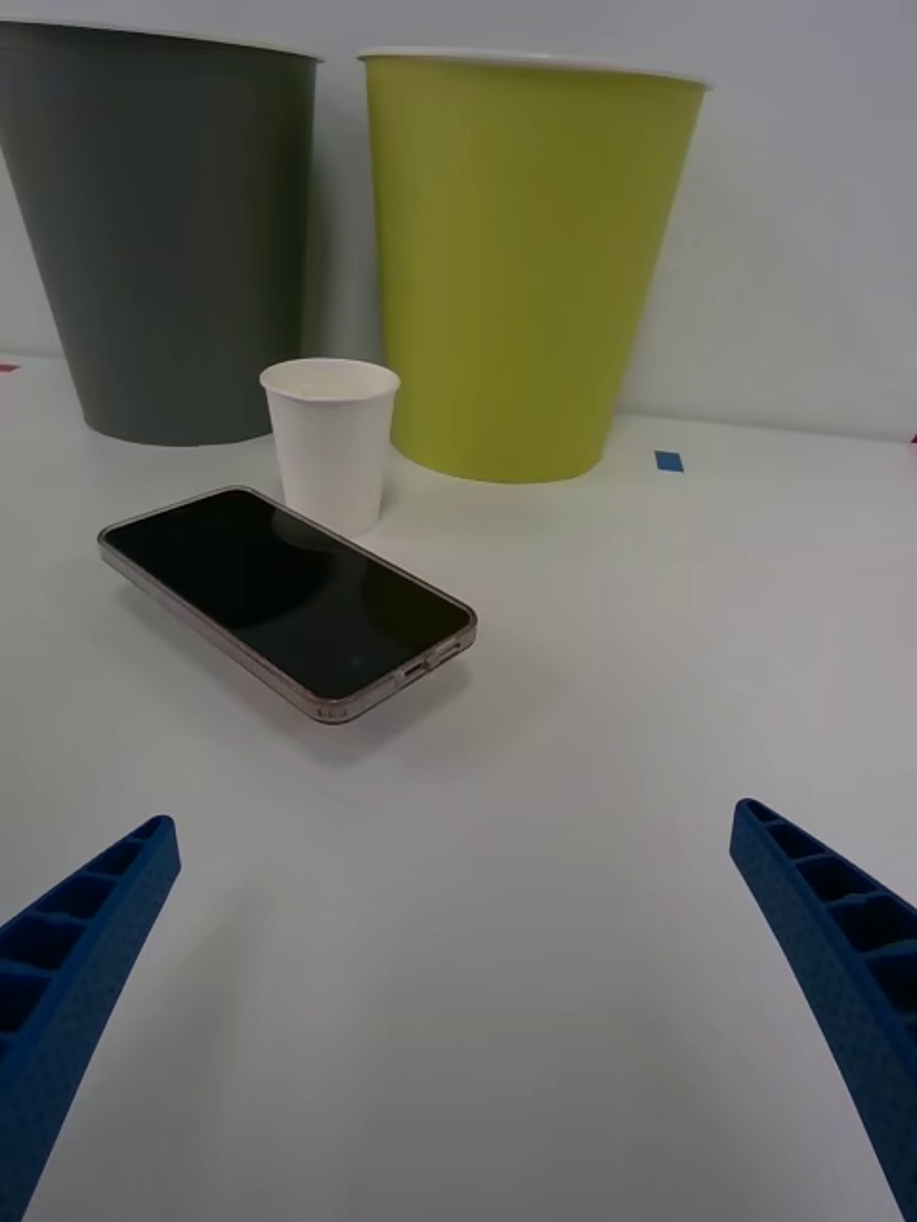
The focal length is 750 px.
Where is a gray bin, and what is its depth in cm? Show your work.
Position in the image: (167, 222)
Endpoints: (136, 440), (158, 34)
Size in the image = √((158 − 136)² + (440 − 34)²) = 407 px
True size ≈ 22.9 cm
Depth = focal length × true size ÷ size in the image = 750 × 22.9 ÷ 407 = 42.2 cm
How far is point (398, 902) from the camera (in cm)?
22.7
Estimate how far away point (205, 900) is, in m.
0.223
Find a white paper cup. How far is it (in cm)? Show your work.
Position in the image: (333, 434)
Endpoints: (276, 436), (386, 453)
Size in the image = √((386 − 276)² + (453 − 436)²) = 111 px
True size ≈ 5.8 cm
Depth = focal length × true size ÷ size in the image = 750 × 5.8 ÷ 111 = 39.2 cm
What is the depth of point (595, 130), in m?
0.373
